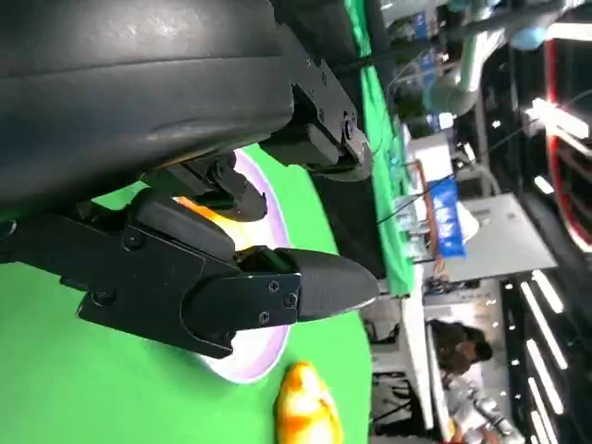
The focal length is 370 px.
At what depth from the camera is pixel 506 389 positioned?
14.765 ft

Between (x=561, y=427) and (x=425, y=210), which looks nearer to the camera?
(x=425, y=210)

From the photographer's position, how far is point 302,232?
1.691 ft

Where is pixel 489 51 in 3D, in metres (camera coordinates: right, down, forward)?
(0.764, -0.700, 1.460)

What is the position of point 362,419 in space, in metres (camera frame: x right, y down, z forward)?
(0.104, 0.335, 0.615)

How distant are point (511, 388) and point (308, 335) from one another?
17.058 ft

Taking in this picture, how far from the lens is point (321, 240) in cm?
58.9

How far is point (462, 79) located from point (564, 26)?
4304 millimetres

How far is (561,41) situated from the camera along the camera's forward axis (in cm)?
453.6

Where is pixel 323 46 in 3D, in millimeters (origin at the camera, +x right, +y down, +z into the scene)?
(49, -394, 806)

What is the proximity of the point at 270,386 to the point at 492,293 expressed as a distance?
15.103 feet

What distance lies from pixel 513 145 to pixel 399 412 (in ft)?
13.296

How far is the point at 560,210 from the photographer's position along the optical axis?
16.728ft

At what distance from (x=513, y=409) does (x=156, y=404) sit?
553.6 centimetres

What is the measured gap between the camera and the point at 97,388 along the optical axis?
0.184 metres

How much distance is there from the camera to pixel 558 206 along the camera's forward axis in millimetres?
5120

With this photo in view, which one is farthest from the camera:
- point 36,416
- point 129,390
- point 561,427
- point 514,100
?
point 514,100

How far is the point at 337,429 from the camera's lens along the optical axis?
14.91 inches

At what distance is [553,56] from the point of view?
4.667m

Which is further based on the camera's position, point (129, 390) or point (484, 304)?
point (484, 304)

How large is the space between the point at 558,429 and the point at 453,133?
3994mm

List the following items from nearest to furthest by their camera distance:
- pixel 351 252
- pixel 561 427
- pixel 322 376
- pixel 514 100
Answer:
1. pixel 322 376
2. pixel 351 252
3. pixel 561 427
4. pixel 514 100
